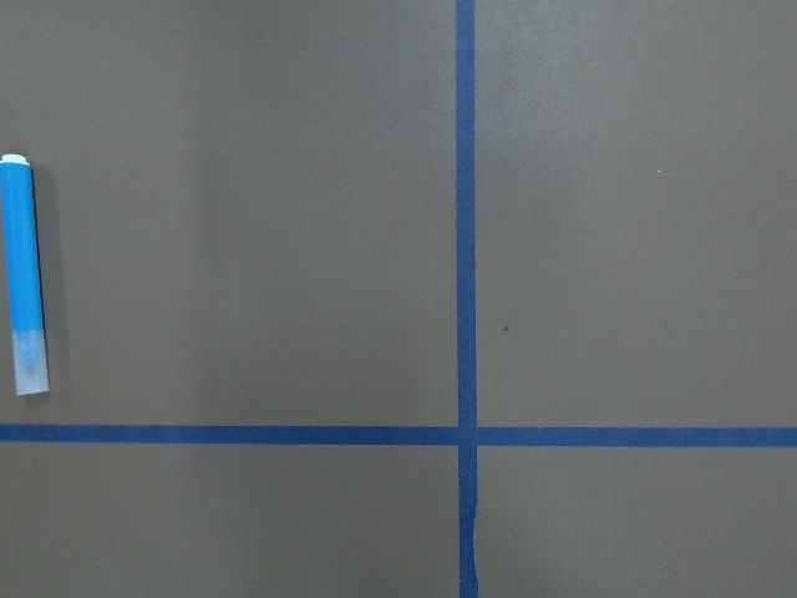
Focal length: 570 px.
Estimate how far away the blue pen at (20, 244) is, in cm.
31.4
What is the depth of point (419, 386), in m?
0.309
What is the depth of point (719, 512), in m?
0.297
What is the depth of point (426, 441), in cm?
30.8
